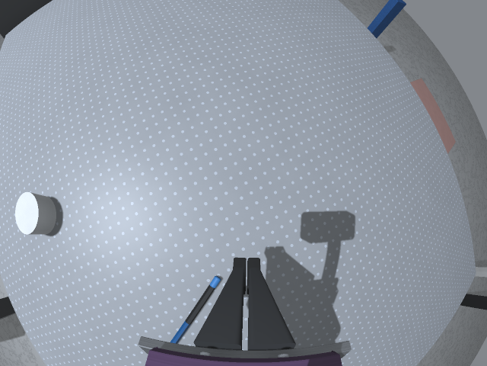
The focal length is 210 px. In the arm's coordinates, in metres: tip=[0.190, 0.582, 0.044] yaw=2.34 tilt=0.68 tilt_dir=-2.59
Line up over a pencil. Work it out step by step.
Pencil: at (196, 309)
Where the gripper would land if lowered straight down: (234, 248)
Gap right in the image ≈ -0.039 m
Gap up in the image ≈ -0.066 m
Image right, in the arm's axes = (cos(yaw), sin(yaw)) = (cos(2.34), sin(2.34)) = (-0.696, 0.718)
Image up, in the arm's axes = (-sin(yaw), cos(yaw)) = (-0.718, -0.696)
Move = gap right * image right + gap up * image up = -0.039 * (-0.696, 0.718) + (-0.066) * (-0.718, -0.696) = (0.075, 0.018) m
New position = tip + move = (0.190, 0.582) + (0.075, 0.018) = (0.265, 0.600) m
Length of the move = sqrt(0.075^2 + 0.018^2) = 0.077 m
Lined up before moving (within 0.02 m)? 0.077 >= 0.02, so no
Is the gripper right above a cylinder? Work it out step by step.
Cylinder: at (35, 213)
Where the gripper would land if lowered straight down: (234, 248)
Gap right in the image ≈ -0.229 m
Gap up in the image ≈ 0.018 m
Image right, in the arm's axes = (cos(yaw), sin(yaw)) = (cos(2.34), sin(2.34)) = (-0.696, 0.718)
Image up, in the arm's axes = (-sin(yaw), cos(yaw)) = (-0.718, -0.696)
Move = gap right * image right + gap up * image up = -0.229 * (-0.696, 0.718) + 0.018 * (-0.718, -0.696) = (0.146, -0.177) m
New position = tip + move = (0.190, 0.582) + (0.146, -0.177) = (0.336, 0.405) m
Length of the move = sqrt(0.146^2 + (-0.177)^2) = 0.229 m
Lined up (within 0.02 m)? 0.229 >= 0.02, so no
